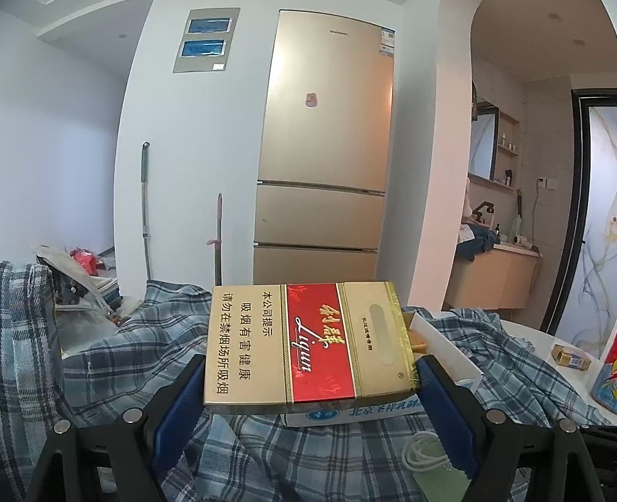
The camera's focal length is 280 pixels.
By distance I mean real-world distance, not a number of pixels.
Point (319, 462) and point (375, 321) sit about 6.6 inches from each other.
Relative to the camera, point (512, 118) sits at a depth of 64.1 inches.
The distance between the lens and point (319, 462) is 7.6 inches.
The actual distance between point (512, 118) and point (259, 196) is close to 82.1 inches.
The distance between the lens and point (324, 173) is 43.4 inches.
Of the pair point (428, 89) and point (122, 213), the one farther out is point (122, 213).
